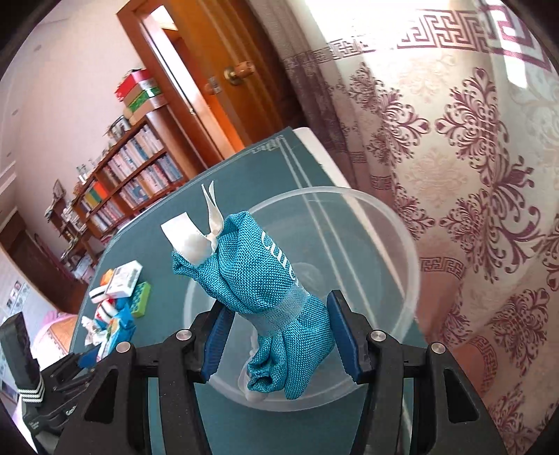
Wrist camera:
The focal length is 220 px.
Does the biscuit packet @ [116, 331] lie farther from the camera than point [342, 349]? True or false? true
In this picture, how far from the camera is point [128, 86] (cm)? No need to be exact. 84 cm
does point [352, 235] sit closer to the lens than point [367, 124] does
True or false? true
